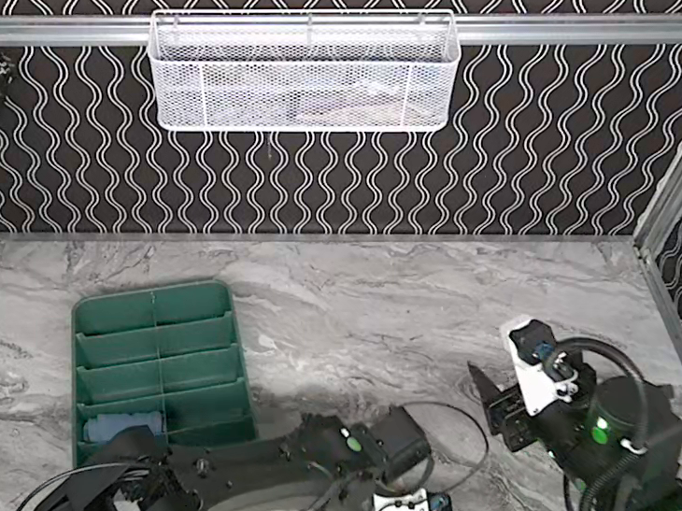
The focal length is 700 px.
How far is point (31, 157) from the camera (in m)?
1.147
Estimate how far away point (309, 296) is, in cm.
115.0
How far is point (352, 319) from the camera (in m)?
1.123
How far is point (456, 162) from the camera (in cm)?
115.2
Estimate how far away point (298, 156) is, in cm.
114.9
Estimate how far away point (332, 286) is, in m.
1.168
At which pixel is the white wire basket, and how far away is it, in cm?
(206, 79), 87.4 cm
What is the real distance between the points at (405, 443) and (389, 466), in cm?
3.2
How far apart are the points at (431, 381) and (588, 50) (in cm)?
52.6
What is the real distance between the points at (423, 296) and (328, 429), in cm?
54.5
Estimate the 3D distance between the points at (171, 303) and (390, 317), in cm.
35.2
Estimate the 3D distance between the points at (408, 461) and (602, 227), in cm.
75.2
